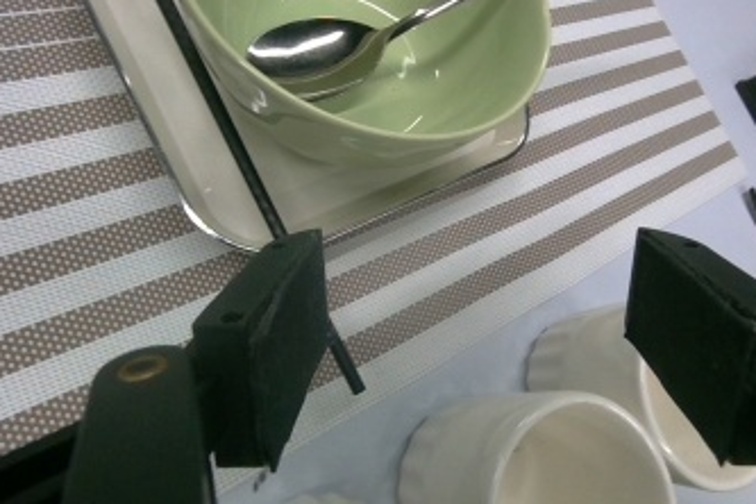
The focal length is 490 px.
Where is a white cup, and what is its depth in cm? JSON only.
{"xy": [550, 448], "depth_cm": 17.5}
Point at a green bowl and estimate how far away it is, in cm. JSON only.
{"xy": [457, 78], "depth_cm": 20.4}
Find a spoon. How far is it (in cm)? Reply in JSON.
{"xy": [316, 55], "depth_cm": 17.4}
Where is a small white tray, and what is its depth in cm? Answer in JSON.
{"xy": [330, 198], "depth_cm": 19.1}
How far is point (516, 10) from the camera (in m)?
0.185
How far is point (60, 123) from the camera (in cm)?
16.3
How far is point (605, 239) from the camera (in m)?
0.248
